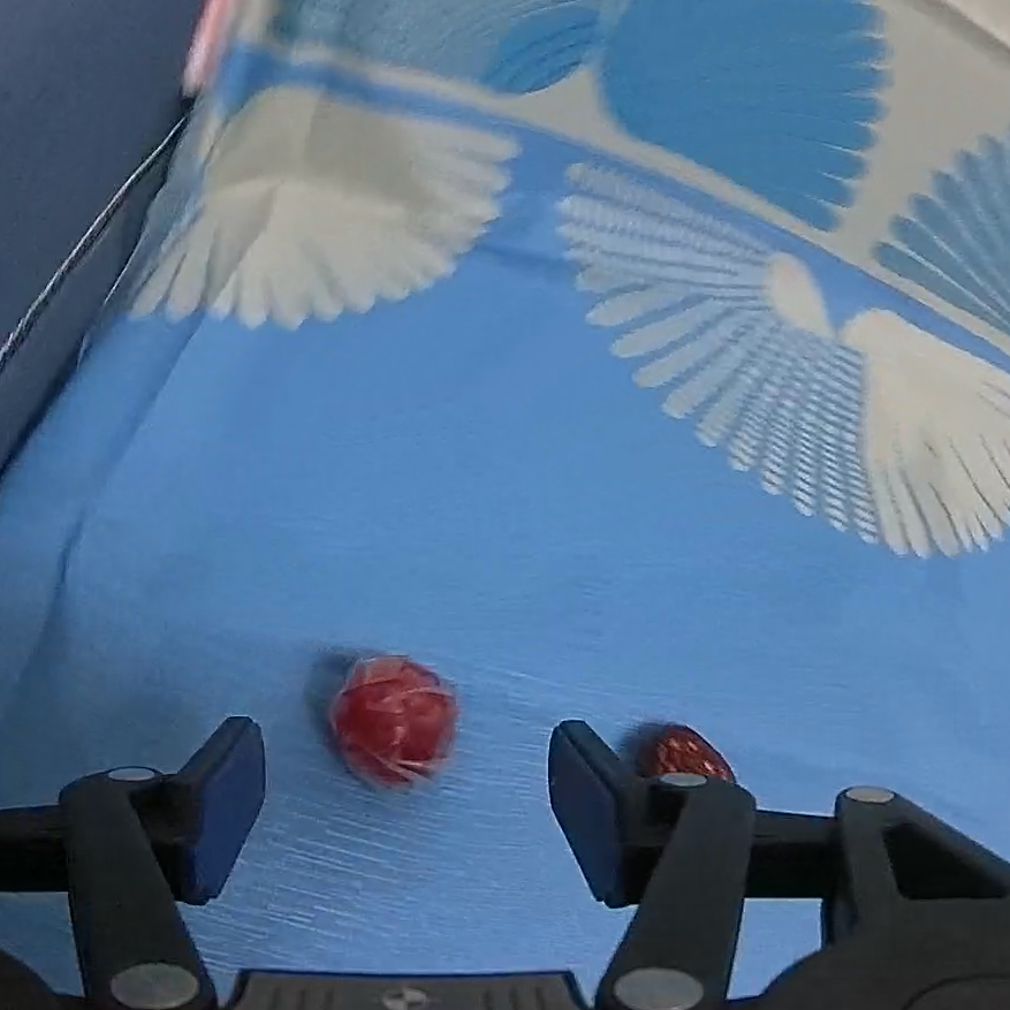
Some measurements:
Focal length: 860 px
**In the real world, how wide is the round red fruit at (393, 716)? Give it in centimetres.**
roughly 3.2 cm

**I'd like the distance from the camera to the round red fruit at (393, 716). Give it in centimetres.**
Its depth is about 20.5 cm.

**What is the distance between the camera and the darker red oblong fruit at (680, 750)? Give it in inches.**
About 8.8 in from the camera.

